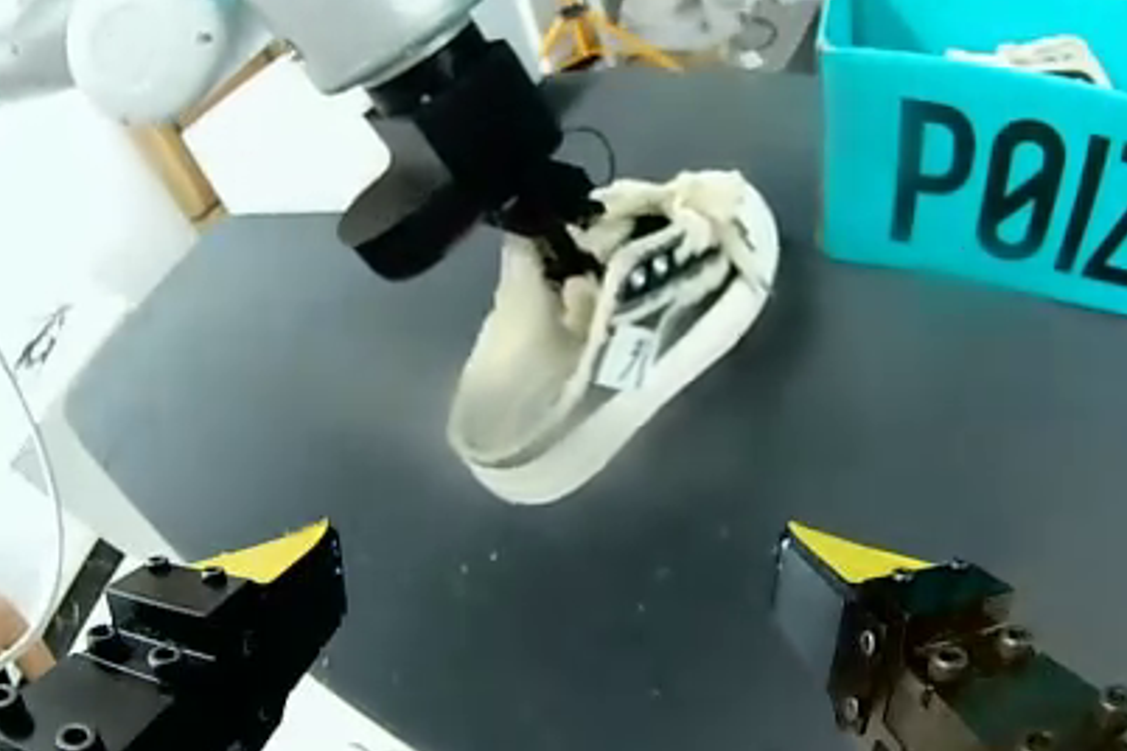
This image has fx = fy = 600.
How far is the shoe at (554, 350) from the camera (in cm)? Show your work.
Physical size ≈ 22.5 cm
Opposite edges: (452, 447), (741, 177)
Apparent size = √((741 − 452)² + (447 − 177)²) = 396 px
Distance from the camera = focal length × physical size / apparent size = 600 × 22.5 / 396 = 34.1 cm
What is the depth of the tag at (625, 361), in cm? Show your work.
Physical size ≈ 3.7 cm
Opposite edges: (614, 391), (640, 326)
Apparent size = √((640 − 614)² + (391 − 326)²) = 70 px
Distance from the camera = focal length × physical size / apparent size = 600 × 3.7 / 70 = 31.7 cm
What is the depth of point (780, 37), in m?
1.620
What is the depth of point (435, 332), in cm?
43.8
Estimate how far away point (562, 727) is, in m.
0.228
